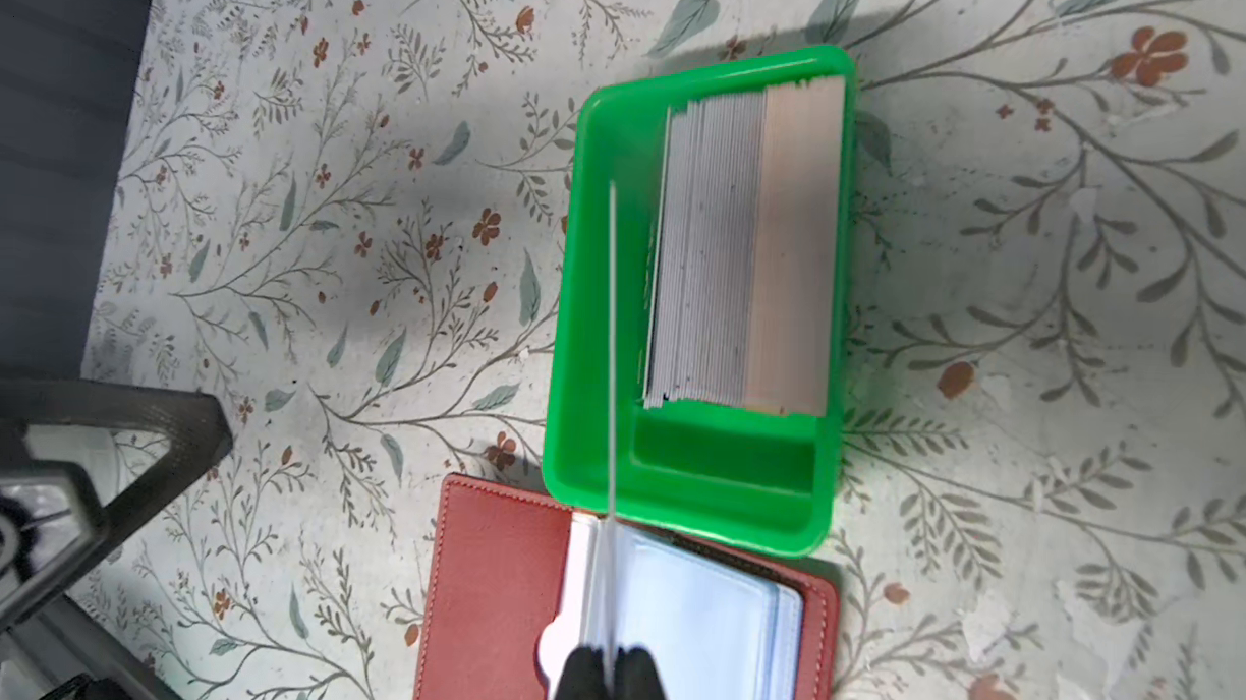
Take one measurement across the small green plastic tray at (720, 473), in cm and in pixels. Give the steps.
Real size: about 13.1 cm
Edge pixels: (684, 532), (730, 63)
Size in the image = sqrt((730 - 684)^2 + (532 - 63)^2) = 471 px
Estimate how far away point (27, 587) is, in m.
0.130
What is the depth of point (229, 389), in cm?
42.8
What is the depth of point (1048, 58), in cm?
19.5
